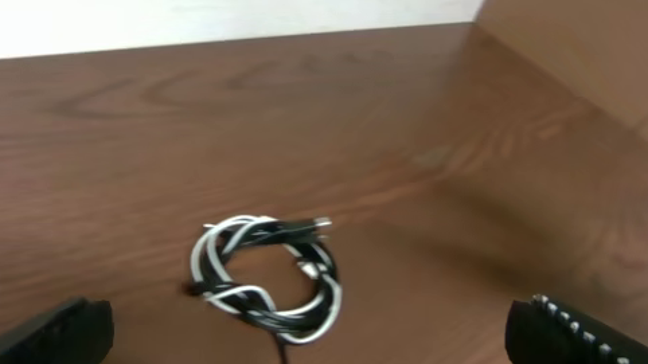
<question>From the camera's point of view, is the spot at (46,336) or the spot at (403,132) farther away?</question>
<answer>spot at (403,132)</answer>
<question>I want to know how far the spot at (2,38) is from the camera. Report lengths in mm.</question>
<answer>447</answer>
<question>Need depth of the spot at (553,289) from the camera. Report lengths in mm.</question>
<answer>467</answer>
<question>Range to the spot at (523,316) in mm?</question>
<answer>97</answer>
